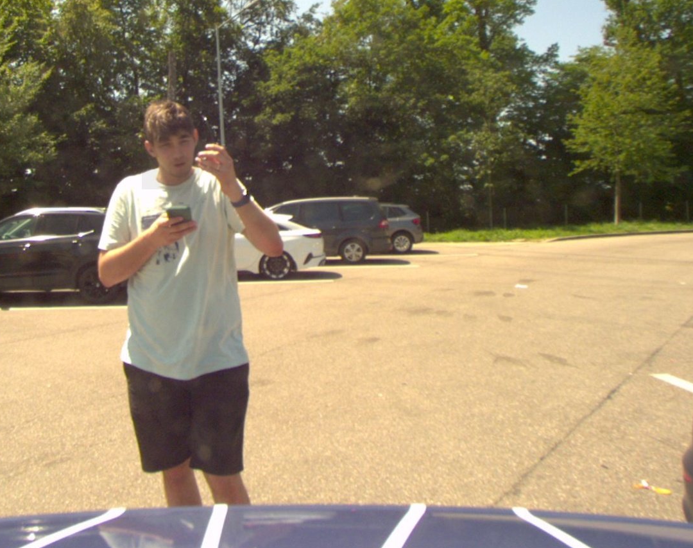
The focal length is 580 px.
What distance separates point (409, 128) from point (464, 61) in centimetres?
626

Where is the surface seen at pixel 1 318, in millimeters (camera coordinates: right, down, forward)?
(-5422, 739, 8404)

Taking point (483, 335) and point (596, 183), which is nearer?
point (483, 335)

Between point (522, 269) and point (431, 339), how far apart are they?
781cm

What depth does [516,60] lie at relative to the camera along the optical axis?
36179mm

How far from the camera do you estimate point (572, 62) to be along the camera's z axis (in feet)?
148

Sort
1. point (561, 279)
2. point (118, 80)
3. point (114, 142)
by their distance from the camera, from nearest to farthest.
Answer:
1. point (561, 279)
2. point (114, 142)
3. point (118, 80)

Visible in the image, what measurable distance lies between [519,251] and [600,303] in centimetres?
984

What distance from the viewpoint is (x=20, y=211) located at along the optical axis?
65.3 feet

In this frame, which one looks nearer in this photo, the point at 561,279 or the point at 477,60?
the point at 561,279

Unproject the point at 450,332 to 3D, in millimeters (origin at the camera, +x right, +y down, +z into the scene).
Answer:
(1207, 706, 7912)

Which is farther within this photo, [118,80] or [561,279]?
[118,80]

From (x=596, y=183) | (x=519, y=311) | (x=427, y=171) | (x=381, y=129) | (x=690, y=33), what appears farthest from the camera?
(x=690, y=33)

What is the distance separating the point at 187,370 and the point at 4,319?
7.80m

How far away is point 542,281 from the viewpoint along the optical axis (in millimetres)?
12796

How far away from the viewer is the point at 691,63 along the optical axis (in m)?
42.9

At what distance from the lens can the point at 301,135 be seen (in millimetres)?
26261

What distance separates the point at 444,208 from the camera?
35.1 m

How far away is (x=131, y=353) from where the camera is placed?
194 cm

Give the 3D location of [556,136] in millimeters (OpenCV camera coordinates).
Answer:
(11600, -8111, 36402)

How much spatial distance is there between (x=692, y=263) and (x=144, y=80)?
75.3 ft

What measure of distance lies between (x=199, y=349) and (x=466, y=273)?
12506mm

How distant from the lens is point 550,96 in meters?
37.6
